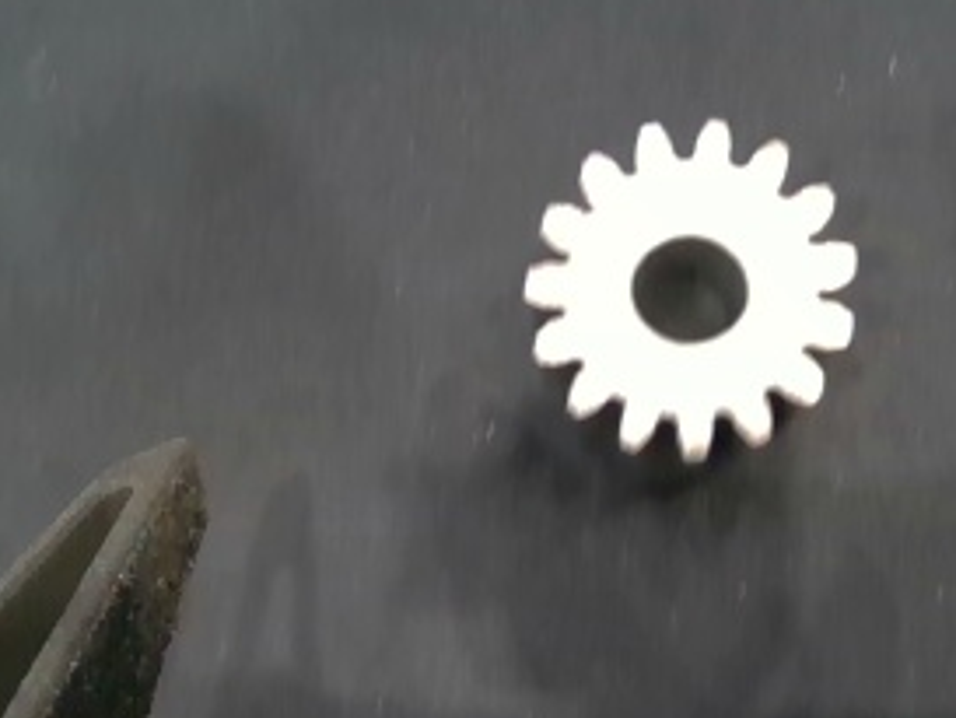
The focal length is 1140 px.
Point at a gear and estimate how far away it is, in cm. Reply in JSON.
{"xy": [698, 208], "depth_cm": 14.6}
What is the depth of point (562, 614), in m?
0.172
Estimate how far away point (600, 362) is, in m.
0.147
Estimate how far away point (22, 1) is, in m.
0.179
